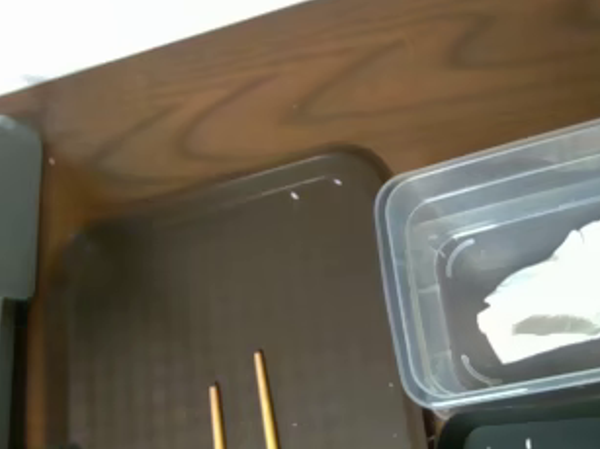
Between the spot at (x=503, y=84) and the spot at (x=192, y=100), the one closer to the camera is the spot at (x=503, y=84).
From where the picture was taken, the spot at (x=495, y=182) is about 396mm away.
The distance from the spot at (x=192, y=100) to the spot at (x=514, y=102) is 275mm.
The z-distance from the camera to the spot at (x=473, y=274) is 419mm.
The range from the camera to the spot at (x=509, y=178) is 392mm.
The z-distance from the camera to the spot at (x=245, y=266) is 498mm.
